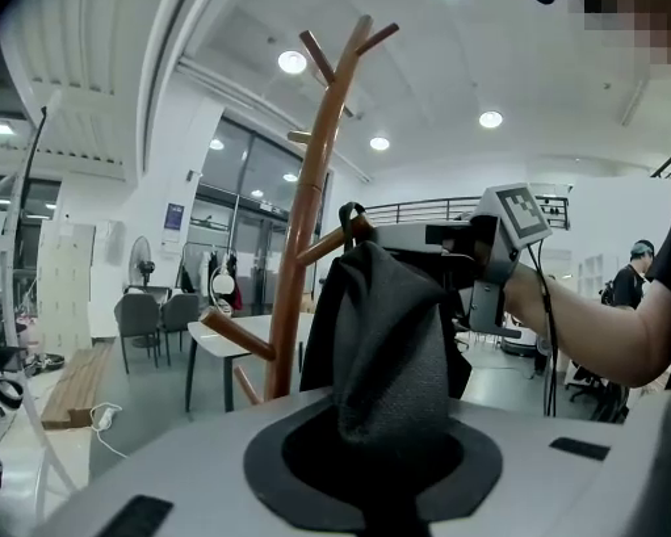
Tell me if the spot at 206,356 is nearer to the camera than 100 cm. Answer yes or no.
No
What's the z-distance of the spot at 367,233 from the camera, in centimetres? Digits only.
18.5
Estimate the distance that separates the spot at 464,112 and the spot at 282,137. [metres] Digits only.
4.572
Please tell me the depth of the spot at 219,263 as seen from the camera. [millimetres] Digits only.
3993
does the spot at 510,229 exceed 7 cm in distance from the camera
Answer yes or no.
Yes
